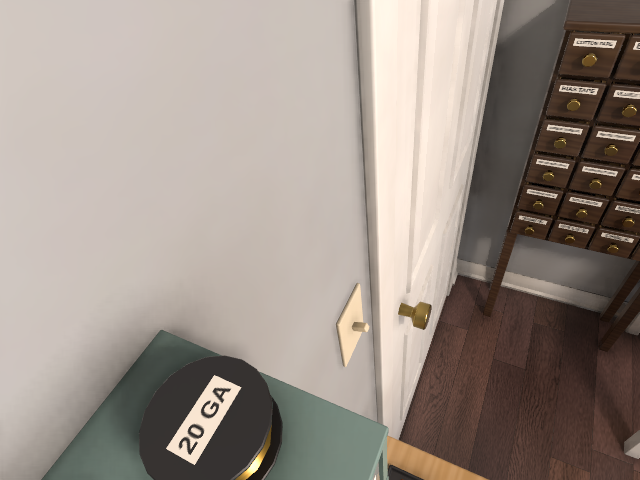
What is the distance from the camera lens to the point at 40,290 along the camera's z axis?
160 mm

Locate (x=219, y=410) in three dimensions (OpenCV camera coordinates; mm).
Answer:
(-40, 68, 167)

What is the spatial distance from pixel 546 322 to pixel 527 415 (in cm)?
44.6

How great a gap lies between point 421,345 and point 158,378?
4.460ft

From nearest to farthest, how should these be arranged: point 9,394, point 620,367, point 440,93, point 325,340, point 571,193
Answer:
point 9,394
point 325,340
point 440,93
point 571,193
point 620,367

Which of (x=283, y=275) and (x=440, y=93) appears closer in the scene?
(x=283, y=275)

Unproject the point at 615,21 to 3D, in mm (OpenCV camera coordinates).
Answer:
(670, -496, 948)

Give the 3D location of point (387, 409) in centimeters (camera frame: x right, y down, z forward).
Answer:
(16.3, 40.9, 101.0)

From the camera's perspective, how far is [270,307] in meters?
0.342

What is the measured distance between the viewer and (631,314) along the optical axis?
4.999 feet

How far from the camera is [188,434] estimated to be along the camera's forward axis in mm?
162

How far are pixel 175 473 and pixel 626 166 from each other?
138.3 centimetres

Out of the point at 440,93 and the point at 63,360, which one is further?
the point at 440,93

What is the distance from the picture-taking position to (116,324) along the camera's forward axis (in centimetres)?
19.8

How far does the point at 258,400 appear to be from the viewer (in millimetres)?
169

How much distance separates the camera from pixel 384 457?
0.656 feet

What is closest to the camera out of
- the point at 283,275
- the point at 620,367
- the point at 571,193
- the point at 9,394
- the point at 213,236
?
the point at 9,394

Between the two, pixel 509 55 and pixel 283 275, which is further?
pixel 509 55

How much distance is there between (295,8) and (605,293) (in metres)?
1.993

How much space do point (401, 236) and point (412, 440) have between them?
1180mm

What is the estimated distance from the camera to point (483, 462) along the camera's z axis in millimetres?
1502

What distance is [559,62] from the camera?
41.45 inches

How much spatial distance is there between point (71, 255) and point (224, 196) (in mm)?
98
